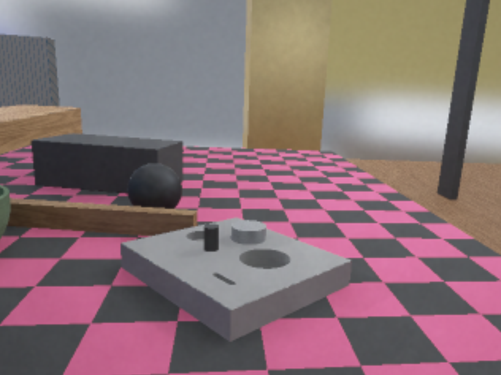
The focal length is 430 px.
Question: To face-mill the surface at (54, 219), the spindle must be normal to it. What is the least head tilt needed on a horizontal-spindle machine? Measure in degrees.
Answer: 0

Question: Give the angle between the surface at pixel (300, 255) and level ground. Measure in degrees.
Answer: 0

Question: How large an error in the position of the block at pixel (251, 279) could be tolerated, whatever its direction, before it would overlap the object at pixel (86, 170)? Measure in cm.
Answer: 17.8

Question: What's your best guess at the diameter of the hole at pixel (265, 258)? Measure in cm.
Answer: 3.8

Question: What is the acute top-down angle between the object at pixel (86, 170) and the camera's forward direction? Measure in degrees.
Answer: 79

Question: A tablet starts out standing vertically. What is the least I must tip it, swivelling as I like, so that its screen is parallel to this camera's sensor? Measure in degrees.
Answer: 13

